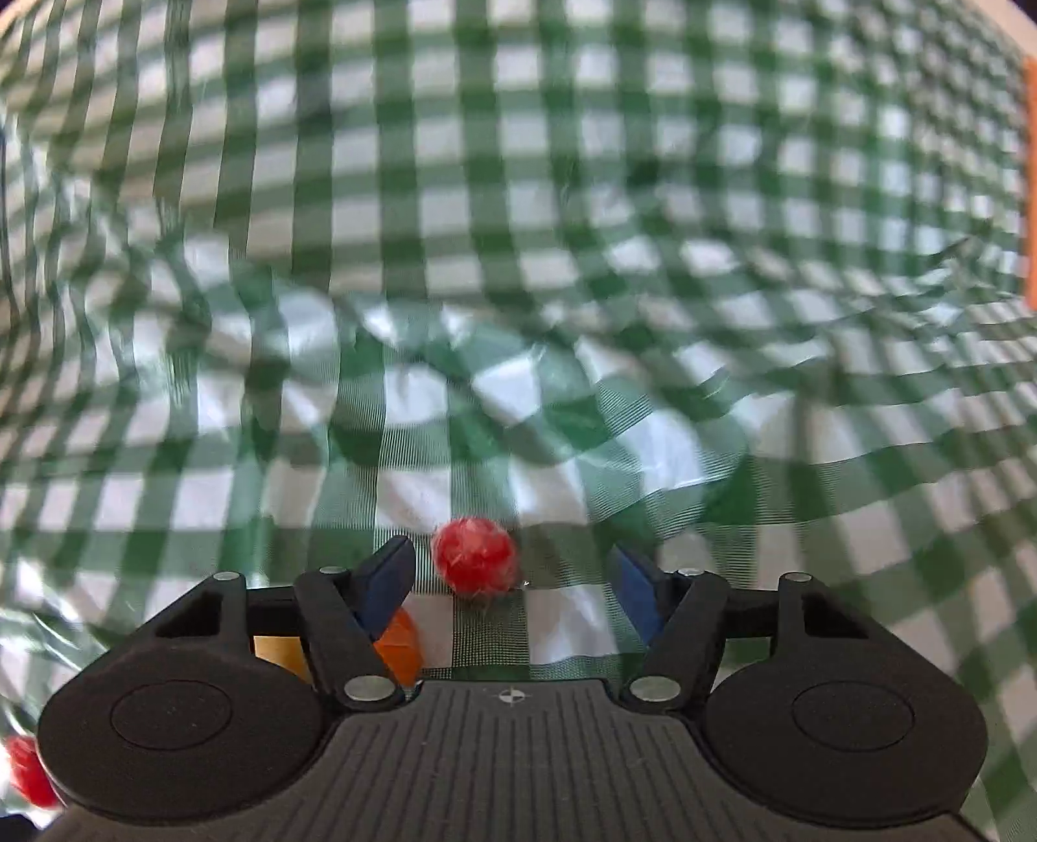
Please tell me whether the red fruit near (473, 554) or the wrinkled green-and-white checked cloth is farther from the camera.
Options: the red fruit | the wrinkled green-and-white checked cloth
the wrinkled green-and-white checked cloth
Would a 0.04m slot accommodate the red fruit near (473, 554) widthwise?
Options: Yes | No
Yes
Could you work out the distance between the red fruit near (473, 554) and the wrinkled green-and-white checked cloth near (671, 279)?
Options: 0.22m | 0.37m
0.22m
